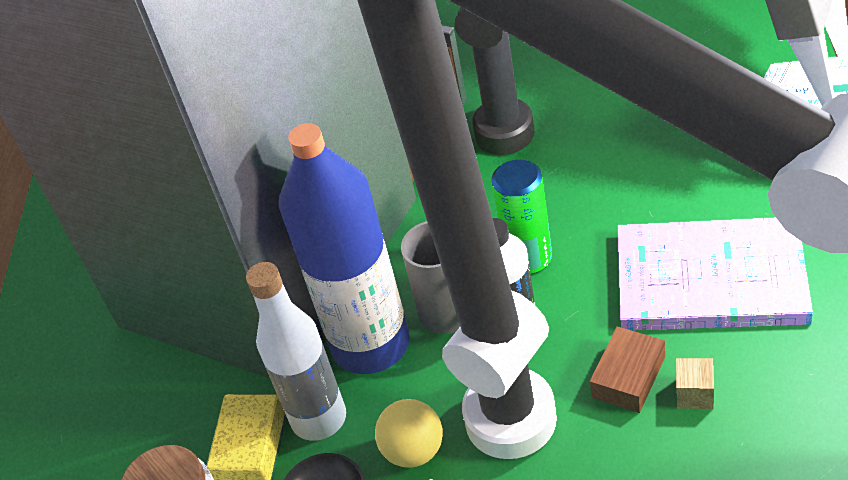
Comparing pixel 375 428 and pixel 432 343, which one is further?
pixel 432 343

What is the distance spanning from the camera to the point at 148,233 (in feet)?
4.07

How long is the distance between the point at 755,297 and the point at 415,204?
415 mm

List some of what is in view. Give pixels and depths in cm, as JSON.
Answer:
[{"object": "cube", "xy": [695, 383], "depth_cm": 122.7}, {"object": "book", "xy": [711, 275], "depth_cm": 133.2}]

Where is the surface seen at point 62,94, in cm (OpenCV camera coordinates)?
(-32.1, -12.9, 112.1)

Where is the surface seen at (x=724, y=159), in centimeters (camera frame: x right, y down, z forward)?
(34.9, -9.4, 146.7)

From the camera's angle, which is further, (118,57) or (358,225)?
(358,225)

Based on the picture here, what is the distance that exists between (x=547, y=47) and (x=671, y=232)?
1.979 feet

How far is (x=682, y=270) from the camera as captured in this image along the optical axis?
1.34 m

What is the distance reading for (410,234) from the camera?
1.32 m

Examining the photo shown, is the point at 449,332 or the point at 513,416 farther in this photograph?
the point at 449,332

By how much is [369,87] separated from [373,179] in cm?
11.2

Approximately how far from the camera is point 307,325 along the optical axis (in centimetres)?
120.1

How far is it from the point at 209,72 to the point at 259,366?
1.287 feet

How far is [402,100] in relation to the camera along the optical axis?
3.086 feet

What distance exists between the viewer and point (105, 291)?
4.555 feet

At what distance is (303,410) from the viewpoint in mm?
1257

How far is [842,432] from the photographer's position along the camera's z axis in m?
1.21
